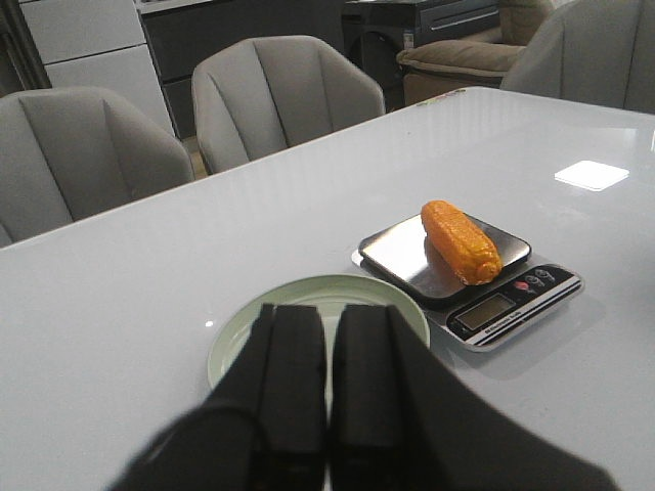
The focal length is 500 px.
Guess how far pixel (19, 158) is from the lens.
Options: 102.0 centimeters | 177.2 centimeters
102.0 centimeters

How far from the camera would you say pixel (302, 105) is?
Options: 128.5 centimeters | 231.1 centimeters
128.5 centimeters

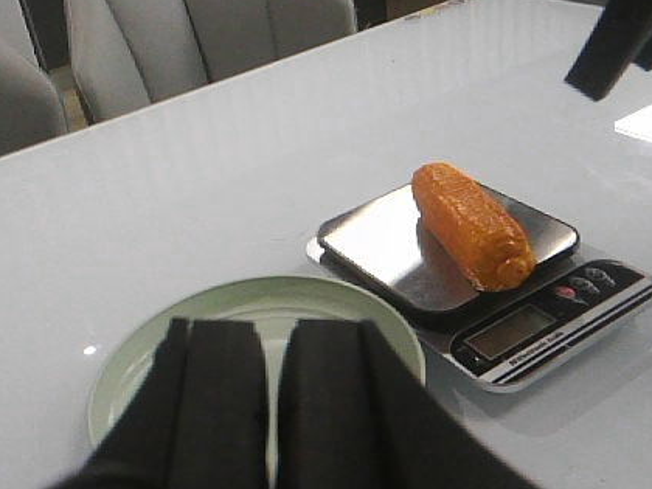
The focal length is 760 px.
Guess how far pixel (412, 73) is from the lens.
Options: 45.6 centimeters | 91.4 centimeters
91.4 centimeters

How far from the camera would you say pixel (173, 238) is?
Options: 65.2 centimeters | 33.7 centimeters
65.2 centimeters

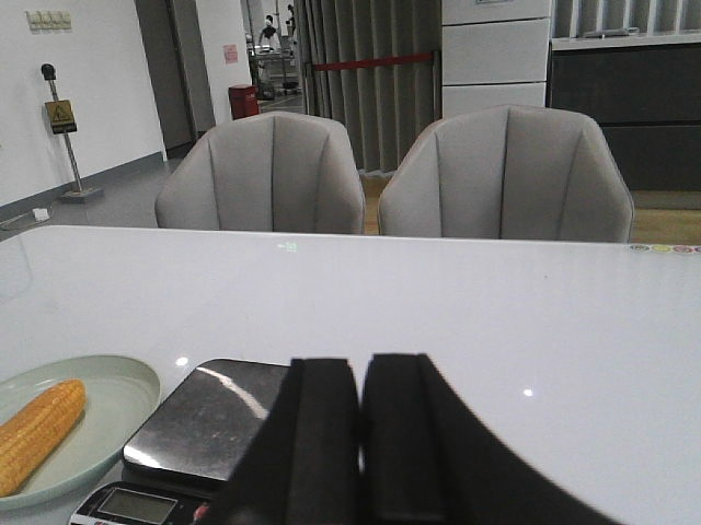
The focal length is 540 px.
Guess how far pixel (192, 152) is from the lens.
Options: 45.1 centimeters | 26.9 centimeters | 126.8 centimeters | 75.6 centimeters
126.8 centimeters

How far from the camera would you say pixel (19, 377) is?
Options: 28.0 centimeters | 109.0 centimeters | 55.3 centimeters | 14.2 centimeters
55.3 centimeters

